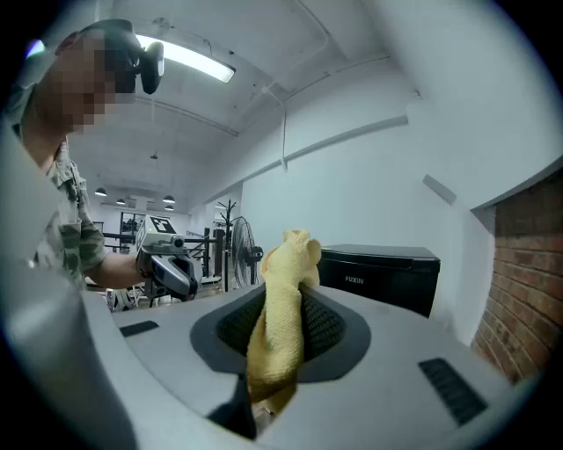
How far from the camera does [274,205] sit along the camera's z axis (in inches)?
62.18

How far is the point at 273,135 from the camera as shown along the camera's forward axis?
1722 millimetres

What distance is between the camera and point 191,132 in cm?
250.0

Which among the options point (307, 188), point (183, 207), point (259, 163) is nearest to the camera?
point (307, 188)

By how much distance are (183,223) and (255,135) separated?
5.224 meters

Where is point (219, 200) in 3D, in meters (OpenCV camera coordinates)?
(-1.830, -0.557, 3.562)

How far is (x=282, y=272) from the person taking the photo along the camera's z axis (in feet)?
0.316

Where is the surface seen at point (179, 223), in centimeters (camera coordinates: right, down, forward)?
(-468.2, 15.3, 506.1)

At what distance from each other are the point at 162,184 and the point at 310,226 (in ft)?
19.704

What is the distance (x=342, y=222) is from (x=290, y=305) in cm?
101.3

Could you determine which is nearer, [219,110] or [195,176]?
[219,110]

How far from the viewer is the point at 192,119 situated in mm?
2130

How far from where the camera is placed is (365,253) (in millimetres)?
324

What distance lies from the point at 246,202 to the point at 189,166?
348.9cm

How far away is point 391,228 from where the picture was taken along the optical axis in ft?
2.395

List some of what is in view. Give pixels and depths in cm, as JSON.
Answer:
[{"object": "cloth", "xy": [283, 264], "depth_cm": 9.9}]

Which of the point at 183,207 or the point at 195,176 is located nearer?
the point at 195,176

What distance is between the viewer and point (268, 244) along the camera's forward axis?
5.135 ft
